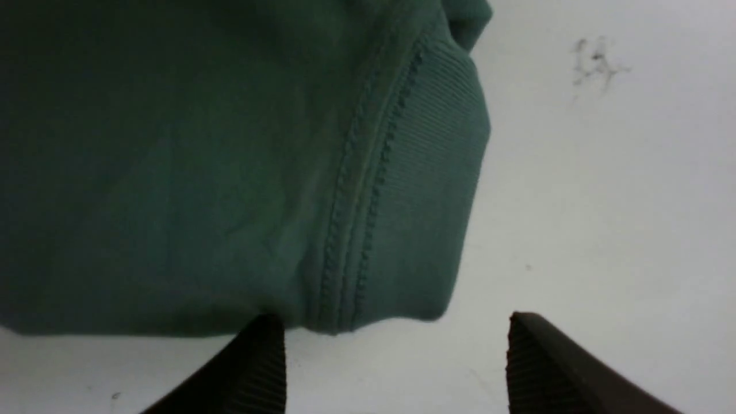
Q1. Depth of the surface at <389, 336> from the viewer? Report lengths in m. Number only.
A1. 0.171

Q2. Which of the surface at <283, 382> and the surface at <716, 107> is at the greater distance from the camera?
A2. surface at <716, 107>

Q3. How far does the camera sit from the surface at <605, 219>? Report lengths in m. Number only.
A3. 0.153

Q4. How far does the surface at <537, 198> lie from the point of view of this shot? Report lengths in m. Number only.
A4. 0.150

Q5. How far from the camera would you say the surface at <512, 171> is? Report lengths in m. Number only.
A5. 0.147

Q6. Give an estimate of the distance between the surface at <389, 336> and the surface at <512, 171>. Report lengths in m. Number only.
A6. 0.067

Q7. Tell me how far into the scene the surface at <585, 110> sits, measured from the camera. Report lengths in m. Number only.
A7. 0.139

